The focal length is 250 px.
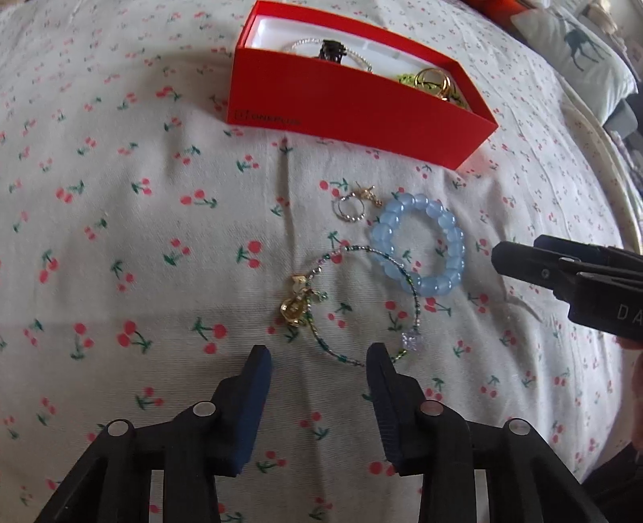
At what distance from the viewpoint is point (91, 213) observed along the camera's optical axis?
11.8 cm

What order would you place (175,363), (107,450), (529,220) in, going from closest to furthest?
(107,450) < (175,363) < (529,220)

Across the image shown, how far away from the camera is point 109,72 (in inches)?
5.84

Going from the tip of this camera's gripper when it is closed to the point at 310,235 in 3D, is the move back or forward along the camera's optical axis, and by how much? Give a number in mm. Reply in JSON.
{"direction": "forward", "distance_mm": 20}

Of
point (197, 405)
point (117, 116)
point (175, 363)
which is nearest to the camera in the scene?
point (197, 405)

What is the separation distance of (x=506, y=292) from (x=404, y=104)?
0.459 feet

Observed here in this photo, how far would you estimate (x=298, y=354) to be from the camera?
0.13 metres

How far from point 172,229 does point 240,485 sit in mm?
121

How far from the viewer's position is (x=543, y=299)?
0.18m

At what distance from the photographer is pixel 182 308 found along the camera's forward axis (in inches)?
4.71

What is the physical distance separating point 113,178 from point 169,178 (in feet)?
0.11

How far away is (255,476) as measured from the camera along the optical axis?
9.9 cm

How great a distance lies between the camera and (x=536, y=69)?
14.93 inches

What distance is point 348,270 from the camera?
0.493ft

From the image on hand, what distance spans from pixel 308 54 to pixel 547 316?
0.25 metres

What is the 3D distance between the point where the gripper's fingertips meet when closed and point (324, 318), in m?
0.01

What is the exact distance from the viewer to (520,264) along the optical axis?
0.432 ft

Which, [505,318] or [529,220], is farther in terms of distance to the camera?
[529,220]

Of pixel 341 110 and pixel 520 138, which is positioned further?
pixel 520 138

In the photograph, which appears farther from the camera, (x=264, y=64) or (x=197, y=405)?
(x=264, y=64)

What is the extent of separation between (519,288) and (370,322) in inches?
4.78

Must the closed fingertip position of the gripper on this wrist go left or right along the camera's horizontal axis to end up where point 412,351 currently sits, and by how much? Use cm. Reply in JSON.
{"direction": "right", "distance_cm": 4.6}

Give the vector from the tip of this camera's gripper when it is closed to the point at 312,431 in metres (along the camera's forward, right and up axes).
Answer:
(-0.018, -0.004, -0.034)

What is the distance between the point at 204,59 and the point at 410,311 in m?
0.24

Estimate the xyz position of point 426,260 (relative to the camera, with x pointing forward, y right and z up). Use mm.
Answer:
(169, 63, 6)

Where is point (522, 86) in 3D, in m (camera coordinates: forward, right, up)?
(0.364, 0.365, 0.335)

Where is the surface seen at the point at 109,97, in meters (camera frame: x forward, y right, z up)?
(0.140, -0.150, 0.122)
